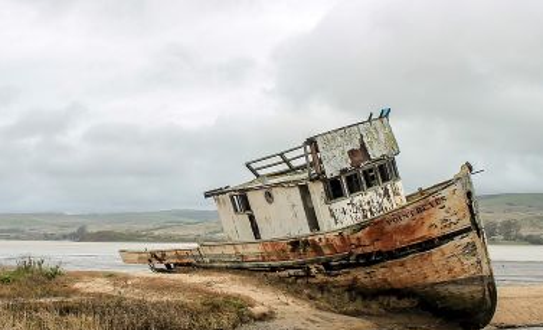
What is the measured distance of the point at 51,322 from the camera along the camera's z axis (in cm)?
1565

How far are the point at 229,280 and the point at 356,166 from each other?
18.6 ft

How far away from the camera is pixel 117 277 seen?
2391cm

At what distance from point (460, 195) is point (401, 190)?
14.3 ft

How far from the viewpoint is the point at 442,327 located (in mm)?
21526

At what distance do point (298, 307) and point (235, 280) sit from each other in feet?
11.7

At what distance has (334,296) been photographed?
892 inches

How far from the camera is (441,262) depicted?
2136cm

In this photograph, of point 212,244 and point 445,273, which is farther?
point 212,244

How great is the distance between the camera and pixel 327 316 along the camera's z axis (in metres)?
20.5

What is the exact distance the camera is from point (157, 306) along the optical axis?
18627 millimetres

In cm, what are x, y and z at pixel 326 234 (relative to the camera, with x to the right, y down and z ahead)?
(174, 222, 2296)

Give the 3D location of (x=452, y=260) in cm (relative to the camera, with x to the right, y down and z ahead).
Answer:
(528, 278, 2125)

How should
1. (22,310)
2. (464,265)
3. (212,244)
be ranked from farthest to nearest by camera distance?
1. (212,244)
2. (464,265)
3. (22,310)

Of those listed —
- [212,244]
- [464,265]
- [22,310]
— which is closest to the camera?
[22,310]

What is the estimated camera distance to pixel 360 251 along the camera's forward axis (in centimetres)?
2231

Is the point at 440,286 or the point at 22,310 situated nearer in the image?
the point at 22,310

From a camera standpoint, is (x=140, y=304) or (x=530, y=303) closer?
(x=140, y=304)

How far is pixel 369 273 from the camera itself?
73.6ft

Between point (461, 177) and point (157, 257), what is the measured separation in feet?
46.8

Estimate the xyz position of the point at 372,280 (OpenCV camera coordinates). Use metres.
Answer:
(3.13, 3.60, 22.50)

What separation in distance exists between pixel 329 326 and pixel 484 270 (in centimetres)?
500

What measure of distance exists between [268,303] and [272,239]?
3879 mm
